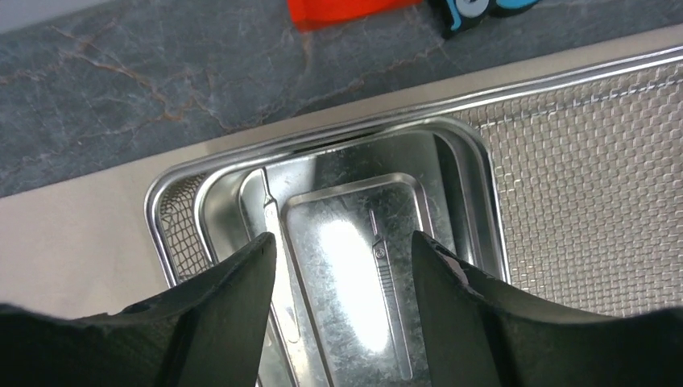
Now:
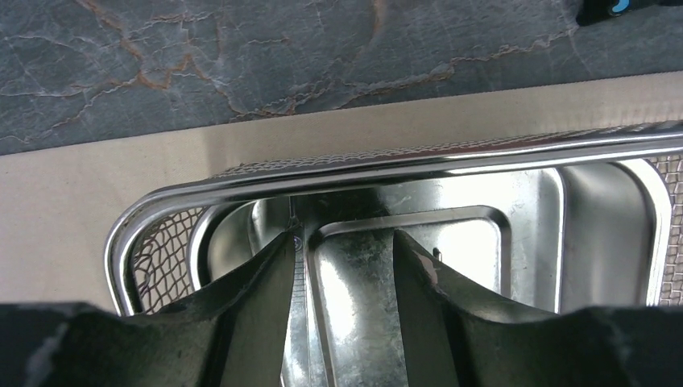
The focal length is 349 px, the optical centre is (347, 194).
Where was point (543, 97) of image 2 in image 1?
[429, 91]
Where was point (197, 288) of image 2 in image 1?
[199, 232]
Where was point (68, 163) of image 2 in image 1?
[124, 175]
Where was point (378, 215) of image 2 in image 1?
[325, 187]
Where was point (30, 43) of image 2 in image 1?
[101, 103]
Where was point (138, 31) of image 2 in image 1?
[161, 85]
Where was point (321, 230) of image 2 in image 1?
[288, 202]
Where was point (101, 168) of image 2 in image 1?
[145, 176]
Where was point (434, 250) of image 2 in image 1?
[370, 210]
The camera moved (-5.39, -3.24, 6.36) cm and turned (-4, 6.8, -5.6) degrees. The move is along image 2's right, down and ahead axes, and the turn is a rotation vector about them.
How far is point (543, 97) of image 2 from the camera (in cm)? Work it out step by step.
Match in image 1: (429, 91)
Lens distortion: small
Without the rotation = (429, 91) rotated by (4, -6.8, 5.6) degrees = (398, 73)
Shift in x = 398 − 543 = -145 px
Pixels from centre = 398 − 347 = 51 px
Depth = (focal length × move right − pixels from centre × move ahead) ÷ shift = (349 × (-5.39) − 51 × 6.36) ÷ (-145) = (-1881.11 − 324.36) ÷ (-145) = -2205.47 ÷ (-145) = 15.2 cm
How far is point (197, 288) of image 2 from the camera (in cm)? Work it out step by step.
Match in image 1: (199, 232)
Lens distortion: small
Without the rotation = (199, 232) rotated by (4, -6.8, 5.6) degrees = (146, 192)
Shift in y = 192 − 288 = -96 px
Pixels from centre = 192 − 194 = -2 px
Depth = (focal length × move down − pixels from centre × move ahead) ÷ shift = (349 × (-3.24) − (-2) × 6.36) ÷ (-96) = (-1130.76 − (-12.72)) ÷ (-96) = -1118.04 ÷ (-96) = 11.6 cm
